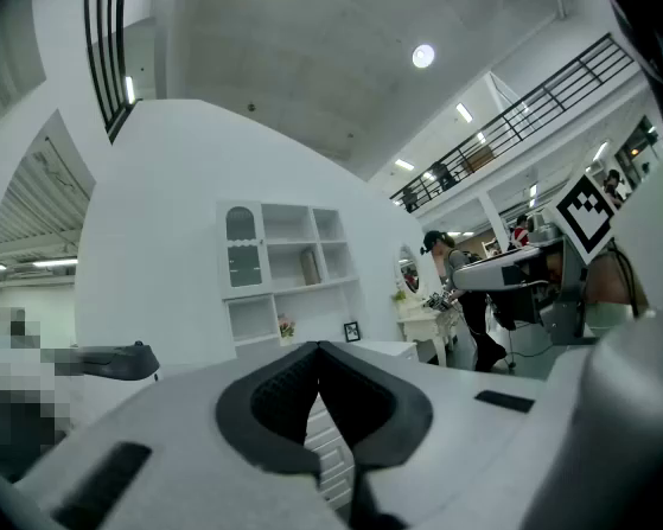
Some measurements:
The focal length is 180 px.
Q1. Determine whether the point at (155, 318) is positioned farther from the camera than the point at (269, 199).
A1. No.

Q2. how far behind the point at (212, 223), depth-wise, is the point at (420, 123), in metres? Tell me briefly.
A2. About 3.26 metres.

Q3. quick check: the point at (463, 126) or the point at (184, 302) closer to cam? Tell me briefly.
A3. The point at (184, 302), by the look of it.

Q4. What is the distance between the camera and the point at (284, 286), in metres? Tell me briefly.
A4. 1.34 metres, roughly.

